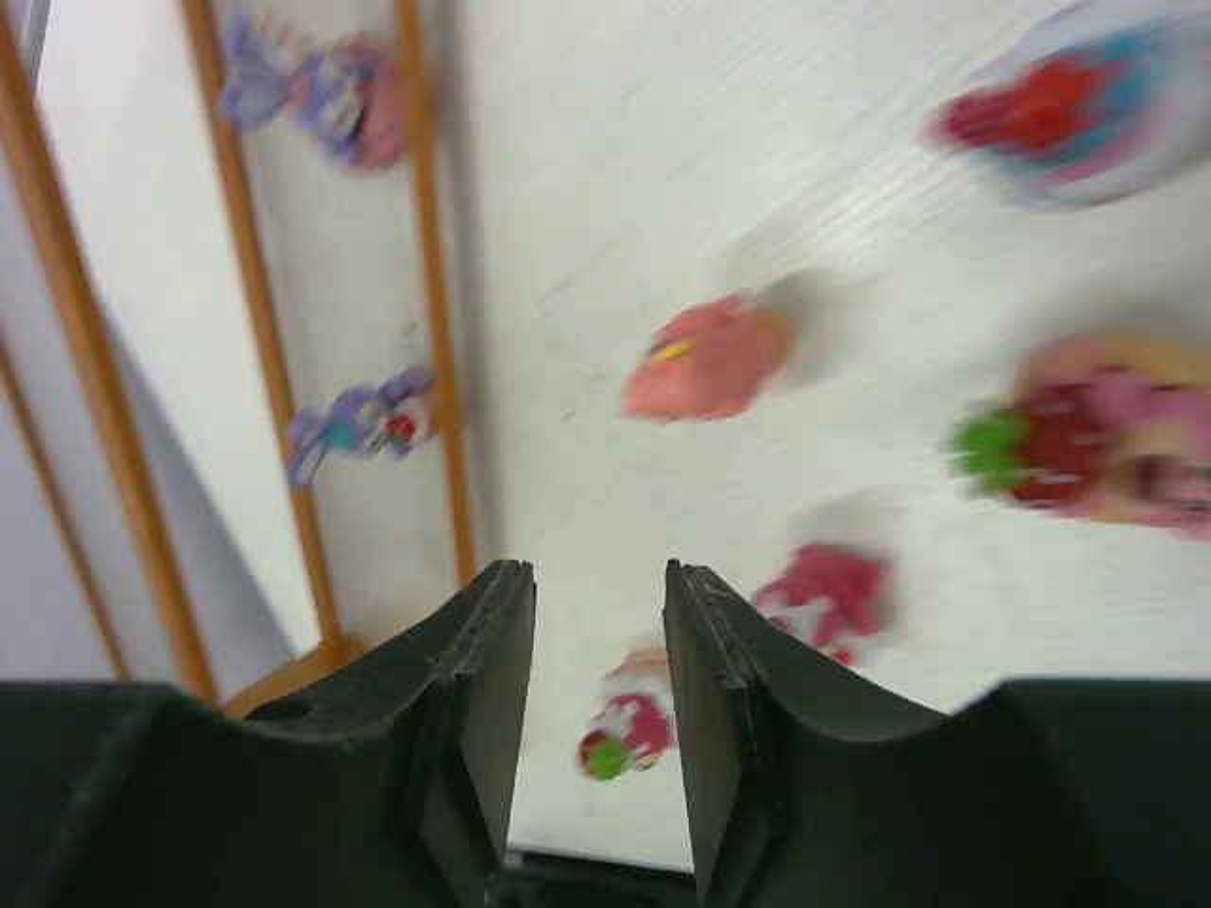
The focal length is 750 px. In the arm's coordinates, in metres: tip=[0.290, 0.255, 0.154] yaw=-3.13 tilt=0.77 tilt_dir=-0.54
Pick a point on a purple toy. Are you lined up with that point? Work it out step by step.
Purple toy: at (392, 417)
Where the gripper would land if it went straight down: (874, 347)
Error right in the picture: about -0.226 m
Error up in the picture: about -0.081 m
Picture right, in the arm's axes = (cos(yaw), sin(yaw)) = (cos(-3.13), sin(-3.13)) = (-1.000, -0.012)
Picture up, in the arm's axes = (-sin(yaw), cos(yaw)) = (0.012, -1.000)
Move = error right * picture right + error up * picture up = -0.226 * (-1.000, -0.012) + (-0.081) * (0.012, -1.000) = (0.225, 0.084) m
Goal = tip + move = (0.290, 0.255) + (0.225, 0.084) = (0.515, 0.339) m
Length of the move = sqrt(0.225^2 + 0.084^2) = 0.240 m
Lined up (within 0.02 m)? 0.240 >= 0.02, so no
